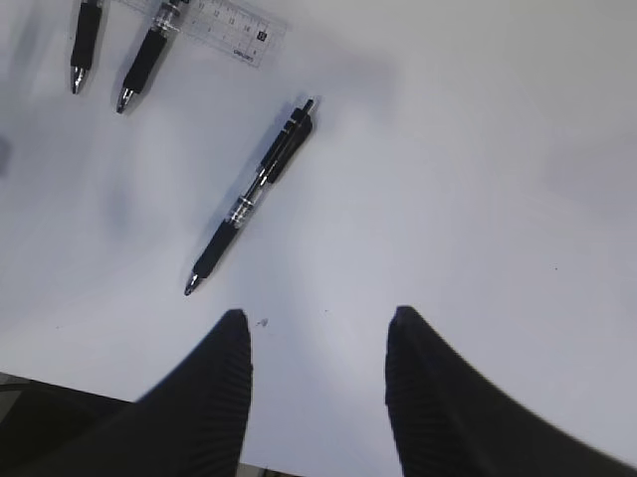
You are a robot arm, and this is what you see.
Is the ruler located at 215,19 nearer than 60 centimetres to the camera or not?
Yes
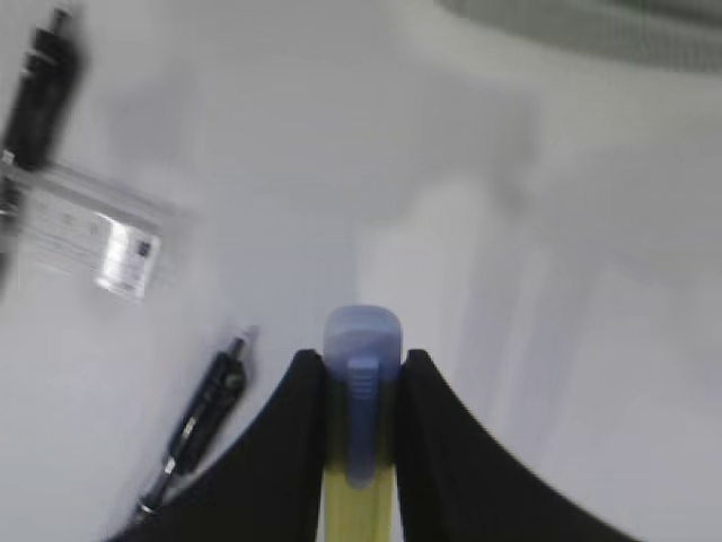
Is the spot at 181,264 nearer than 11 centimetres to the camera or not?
No
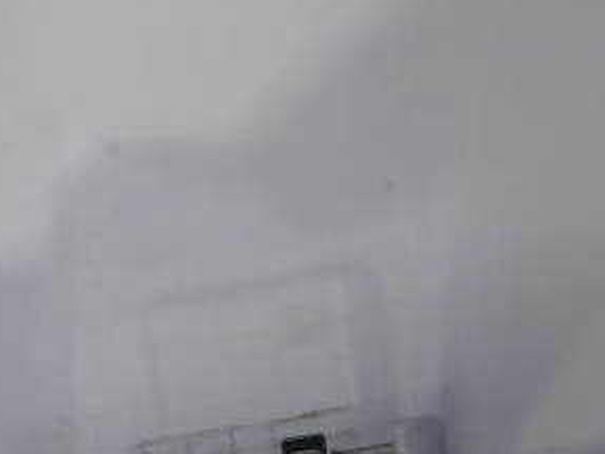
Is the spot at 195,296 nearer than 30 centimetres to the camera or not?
Yes
